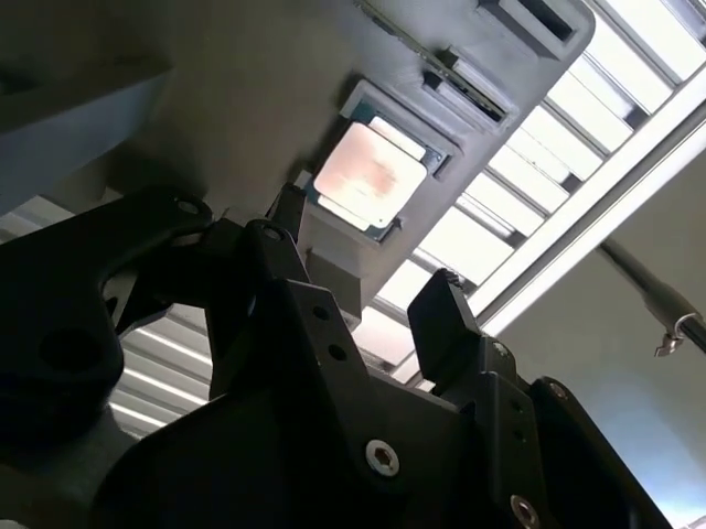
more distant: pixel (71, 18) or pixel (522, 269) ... pixel (522, 269)
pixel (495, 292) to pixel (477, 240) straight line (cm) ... 4.0
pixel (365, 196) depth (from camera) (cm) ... 20.4
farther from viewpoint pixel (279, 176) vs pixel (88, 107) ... pixel (279, 176)
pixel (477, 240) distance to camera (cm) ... 24.2
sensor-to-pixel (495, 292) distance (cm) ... 26.2
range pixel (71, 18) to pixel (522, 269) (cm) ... 25.1
